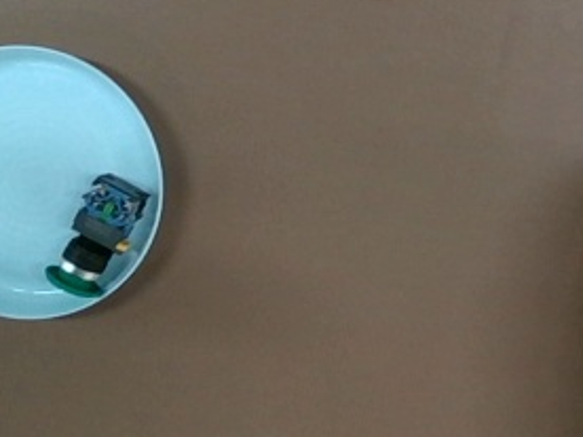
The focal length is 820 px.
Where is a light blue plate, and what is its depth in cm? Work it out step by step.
Location: (11, 131)
Edges: (24, 47), (24, 317)
Span in the image = 317 - 47 = 270 px
Physical span ~ 18.3 cm
Depth = focal length * physical span / span in the image = 820 * 18.3 / 270 = 55.6 cm
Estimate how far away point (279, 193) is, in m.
0.565
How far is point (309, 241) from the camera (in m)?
0.568
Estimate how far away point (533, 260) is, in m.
0.573
